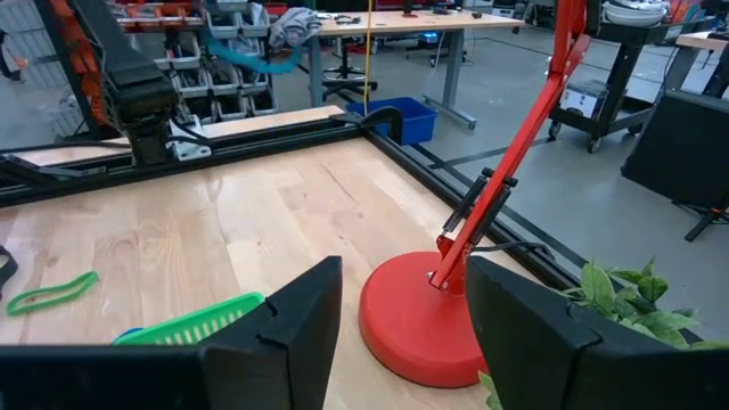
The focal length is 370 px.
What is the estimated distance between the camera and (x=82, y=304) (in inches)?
14.37

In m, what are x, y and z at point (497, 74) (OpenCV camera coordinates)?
(1.472, -1.475, 4.107)

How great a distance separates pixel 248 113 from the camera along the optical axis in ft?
7.030

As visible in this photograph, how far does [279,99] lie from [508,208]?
1.985 meters

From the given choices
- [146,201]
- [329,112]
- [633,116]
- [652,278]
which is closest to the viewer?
[652,278]

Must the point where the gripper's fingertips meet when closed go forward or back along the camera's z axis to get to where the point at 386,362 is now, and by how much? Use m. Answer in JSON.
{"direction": "forward", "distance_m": 0.211}

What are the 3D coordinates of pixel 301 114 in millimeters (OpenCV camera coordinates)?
(-136, -193, 774)

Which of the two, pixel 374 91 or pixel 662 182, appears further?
pixel 374 91

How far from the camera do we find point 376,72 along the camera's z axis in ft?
12.565

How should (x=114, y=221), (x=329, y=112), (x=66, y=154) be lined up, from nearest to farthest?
(x=114, y=221) → (x=66, y=154) → (x=329, y=112)

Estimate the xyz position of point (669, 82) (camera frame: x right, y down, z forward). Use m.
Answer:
(1.833, -0.747, 2.200)

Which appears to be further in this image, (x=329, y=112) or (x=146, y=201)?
(x=329, y=112)

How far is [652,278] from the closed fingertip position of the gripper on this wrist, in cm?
18.7

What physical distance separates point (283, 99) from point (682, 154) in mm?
2671

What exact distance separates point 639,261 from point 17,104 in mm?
3948

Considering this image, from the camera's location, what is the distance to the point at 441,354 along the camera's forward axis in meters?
0.306

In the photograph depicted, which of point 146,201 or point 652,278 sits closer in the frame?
point 652,278

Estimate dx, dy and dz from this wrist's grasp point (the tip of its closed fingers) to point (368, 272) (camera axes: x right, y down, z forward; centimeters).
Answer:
(-0.8, 5.7, 30.8)

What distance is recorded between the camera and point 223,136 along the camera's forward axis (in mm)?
659

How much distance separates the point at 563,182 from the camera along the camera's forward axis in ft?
7.272

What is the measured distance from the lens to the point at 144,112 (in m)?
0.523

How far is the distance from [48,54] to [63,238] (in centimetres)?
225.1

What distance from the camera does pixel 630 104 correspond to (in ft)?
9.281

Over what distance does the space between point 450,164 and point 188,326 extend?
221.0cm

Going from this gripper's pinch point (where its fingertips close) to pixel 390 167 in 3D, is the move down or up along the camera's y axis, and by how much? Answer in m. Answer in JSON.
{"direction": "up", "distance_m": 0.082}

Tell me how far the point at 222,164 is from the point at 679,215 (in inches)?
93.15

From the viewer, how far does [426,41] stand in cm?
450.8
